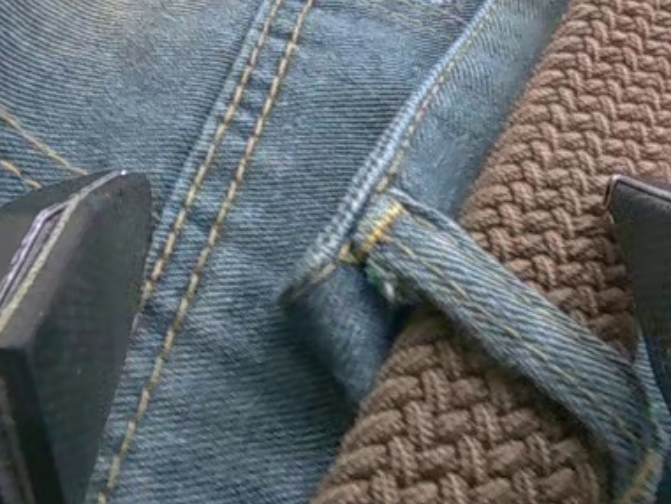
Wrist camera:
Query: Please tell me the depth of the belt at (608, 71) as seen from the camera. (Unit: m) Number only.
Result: 0.114
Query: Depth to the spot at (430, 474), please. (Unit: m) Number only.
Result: 0.079
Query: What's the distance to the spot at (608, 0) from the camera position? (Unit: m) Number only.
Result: 0.121
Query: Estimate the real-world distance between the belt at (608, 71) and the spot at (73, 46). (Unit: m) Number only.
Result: 0.088
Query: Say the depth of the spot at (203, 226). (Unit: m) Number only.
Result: 0.104
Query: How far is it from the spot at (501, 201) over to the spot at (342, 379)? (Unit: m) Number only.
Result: 0.033
